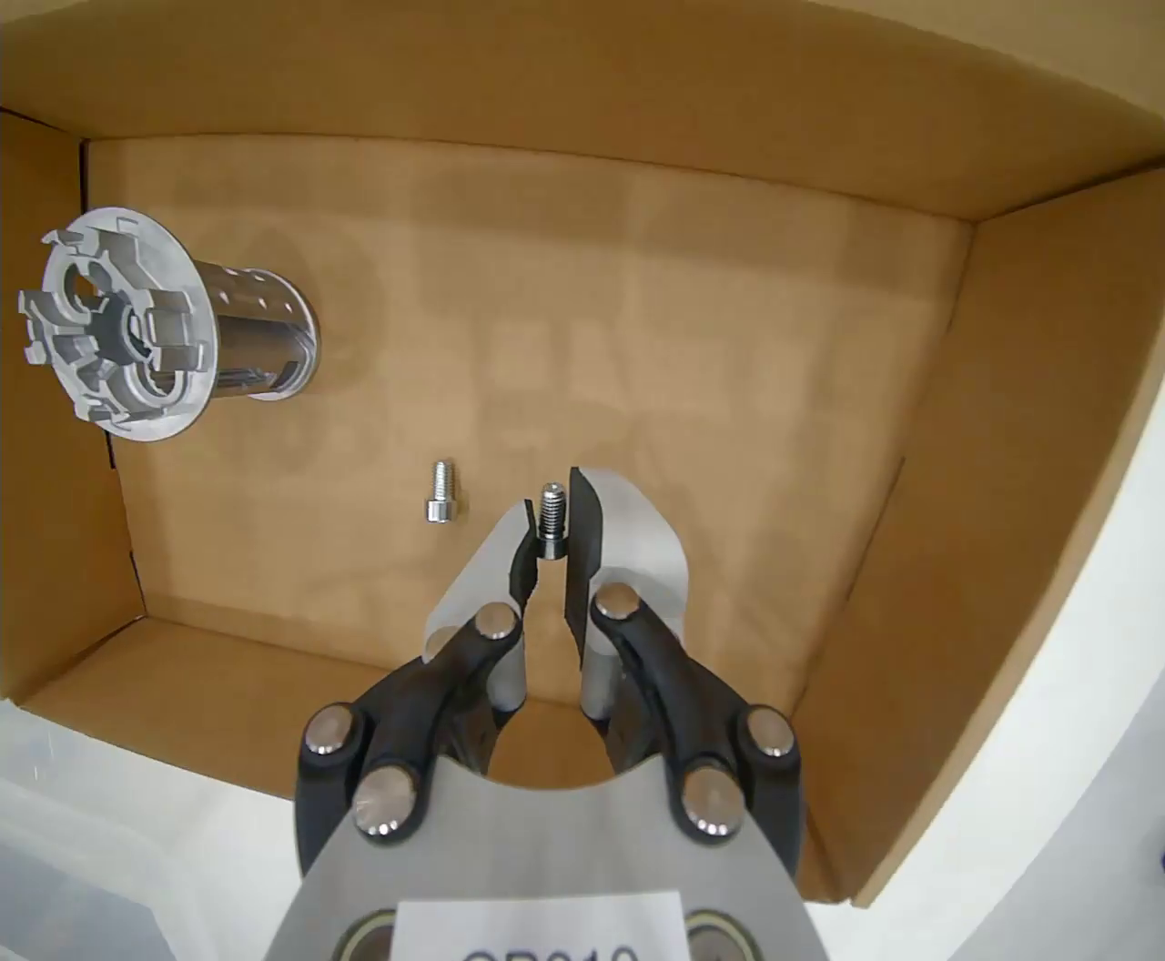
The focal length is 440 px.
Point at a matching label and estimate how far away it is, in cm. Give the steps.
Location: (535, 928)
Opposite edges: (395, 925), (683, 925)
Size in pixels = 683 - 395 = 288 px
Actual size ≈ 3.2 cm
Depth = focal length × actual size / size in pixels = 440 × 3.2 / 288 = 4.9 cm
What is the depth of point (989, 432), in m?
0.111
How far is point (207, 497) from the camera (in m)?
0.176
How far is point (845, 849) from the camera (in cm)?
13.3
